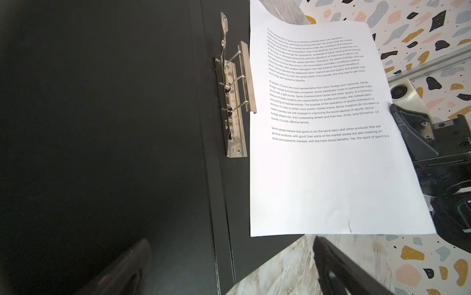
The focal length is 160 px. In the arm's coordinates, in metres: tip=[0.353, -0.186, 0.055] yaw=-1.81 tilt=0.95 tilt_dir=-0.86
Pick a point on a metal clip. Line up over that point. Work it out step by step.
Metal clip: at (235, 102)
Going straight down, the gripper lands at: (196, 239)
Error right in the picture ~ 0.036 m
Error up in the picture ~ 0.118 m
Picture right, in the arm's axes = (cos(yaw), sin(yaw)) = (cos(-1.81), sin(-1.81)) = (-0.237, -0.972)
Picture up, in the arm's axes = (-sin(yaw), cos(yaw)) = (0.972, -0.237)
Move = error right * picture right + error up * picture up = 0.036 * (-0.237, -0.972) + 0.118 * (0.972, -0.237) = (0.106, -0.063) m
Goal = tip + move = (0.353, -0.186) + (0.106, -0.063) = (0.459, -0.249) m
Length of the move = sqrt(0.106**2 + (-0.063)**2) = 0.123 m
Lined up already (within 0.02 m)? 0.123 >= 0.02, so no
